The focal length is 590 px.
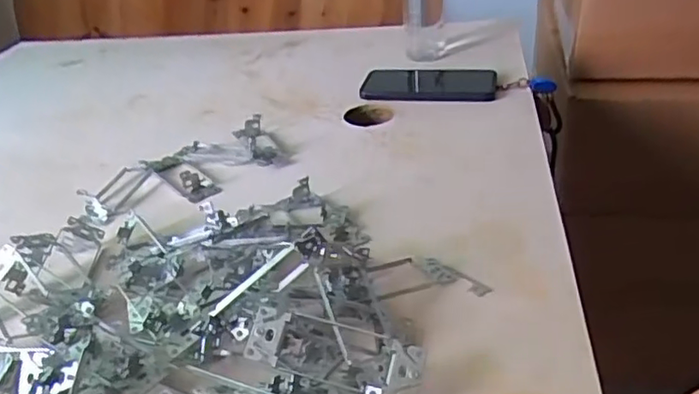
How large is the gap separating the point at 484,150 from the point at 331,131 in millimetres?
172

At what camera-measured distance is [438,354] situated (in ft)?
1.26

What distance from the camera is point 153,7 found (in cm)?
159.6

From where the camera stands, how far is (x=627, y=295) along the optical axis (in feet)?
3.16

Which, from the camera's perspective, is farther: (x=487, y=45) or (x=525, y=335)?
(x=487, y=45)

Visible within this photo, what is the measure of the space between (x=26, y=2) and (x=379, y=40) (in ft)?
4.57

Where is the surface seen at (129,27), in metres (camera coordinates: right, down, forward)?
(-0.616, -0.474, 1.656)

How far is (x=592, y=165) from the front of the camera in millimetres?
865

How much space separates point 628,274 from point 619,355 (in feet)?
0.49

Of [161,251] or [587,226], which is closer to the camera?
[161,251]

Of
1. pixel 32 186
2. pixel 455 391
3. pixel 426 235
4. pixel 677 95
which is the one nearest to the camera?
pixel 455 391

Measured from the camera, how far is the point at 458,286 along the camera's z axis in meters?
0.44

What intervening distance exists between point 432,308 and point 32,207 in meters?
0.42

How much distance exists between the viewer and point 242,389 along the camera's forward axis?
13.86 inches

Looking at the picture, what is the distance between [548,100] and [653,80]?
0.741 ft

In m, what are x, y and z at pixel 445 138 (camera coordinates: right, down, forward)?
(0.101, -0.062, 0.626)

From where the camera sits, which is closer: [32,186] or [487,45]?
[32,186]

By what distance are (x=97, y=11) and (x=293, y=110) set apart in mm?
1210

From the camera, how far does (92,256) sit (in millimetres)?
512

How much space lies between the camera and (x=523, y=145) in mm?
606

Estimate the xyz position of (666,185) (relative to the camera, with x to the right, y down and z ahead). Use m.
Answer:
(0.465, -0.017, 0.868)

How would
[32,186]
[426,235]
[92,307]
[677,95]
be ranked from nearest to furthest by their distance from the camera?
[92,307] → [426,235] → [32,186] → [677,95]

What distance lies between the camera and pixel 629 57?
0.80m
